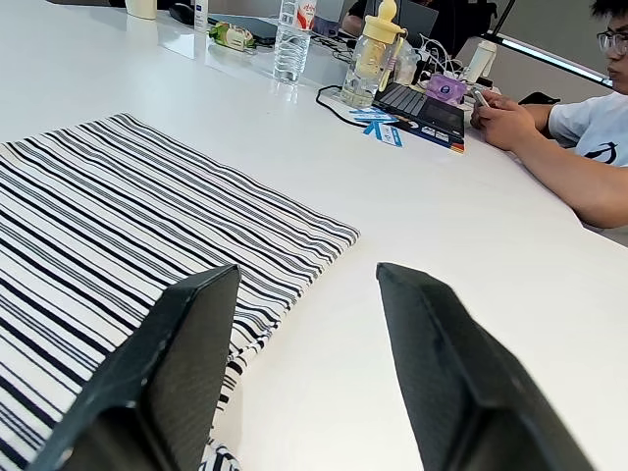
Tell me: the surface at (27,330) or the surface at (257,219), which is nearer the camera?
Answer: The surface at (27,330) is closer to the camera.
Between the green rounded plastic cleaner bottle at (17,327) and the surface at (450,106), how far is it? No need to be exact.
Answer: I can't tell, because I don't see any green rounded plastic cleaner bottle.
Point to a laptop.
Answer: (427,107)
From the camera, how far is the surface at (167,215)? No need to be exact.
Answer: That's 10 inches.
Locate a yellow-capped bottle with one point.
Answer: (375,58)
